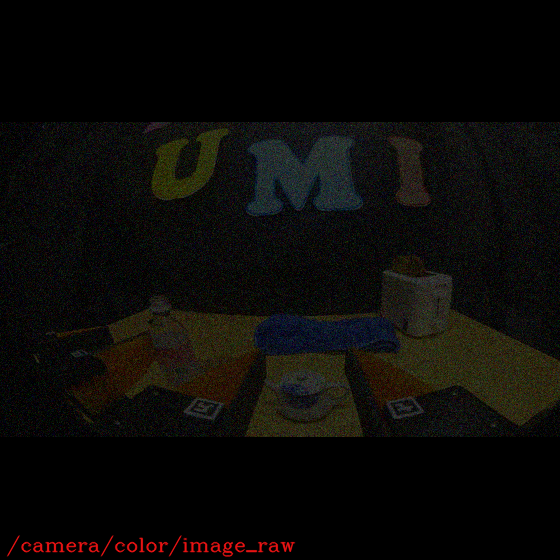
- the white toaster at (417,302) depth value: 42.2 cm
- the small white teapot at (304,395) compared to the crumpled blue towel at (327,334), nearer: the small white teapot
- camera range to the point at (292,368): 39.1 cm
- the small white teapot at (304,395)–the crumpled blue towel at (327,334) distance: 29.7 cm
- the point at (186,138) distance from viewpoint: 63.6 cm
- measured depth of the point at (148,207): 69.2 cm
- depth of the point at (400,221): 63.5 cm
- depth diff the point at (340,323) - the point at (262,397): 26.6 cm
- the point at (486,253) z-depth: 47.4 cm
